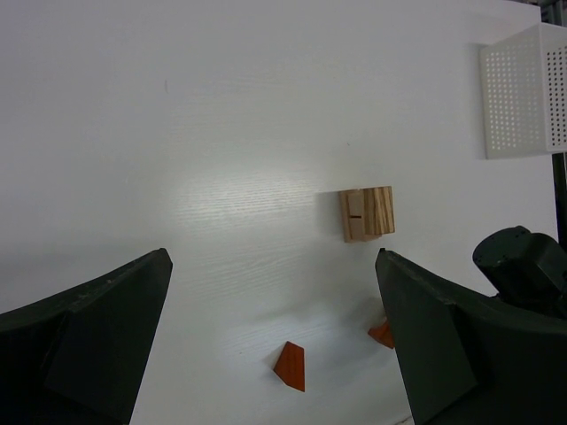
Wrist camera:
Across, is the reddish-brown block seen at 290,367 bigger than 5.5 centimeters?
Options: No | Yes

No

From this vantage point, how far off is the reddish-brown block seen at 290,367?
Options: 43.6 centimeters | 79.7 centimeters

43.6 centimeters

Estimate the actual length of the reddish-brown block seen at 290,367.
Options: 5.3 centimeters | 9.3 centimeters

5.3 centimeters

